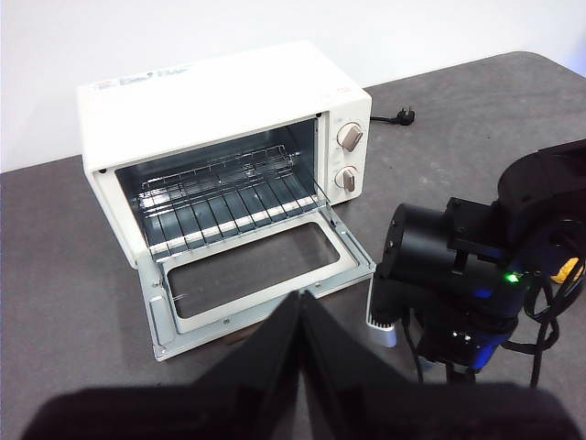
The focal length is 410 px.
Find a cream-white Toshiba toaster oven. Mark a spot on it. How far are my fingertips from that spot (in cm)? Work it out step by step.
Where the fingertips would meet: pixel (303, 320), depth ~ 12.3 cm
Cream-white Toshiba toaster oven: pixel (214, 158), depth ~ 70.2 cm
Forward = object depth - fingertip depth = 70.2 - 12.3 = 57.9 cm
Right of the fingertips ~ -14.5 cm
Down from the fingertips ~ -13.5 cm
Straight-line distance = sqrt(forward**2 + right**2 + down**2) = sqrt(57.9**2 + (-14.5)**2 + (-13.5)**2) = 61.2 cm
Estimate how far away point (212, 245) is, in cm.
59.0
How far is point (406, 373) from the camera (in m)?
0.493
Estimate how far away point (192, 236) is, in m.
0.589
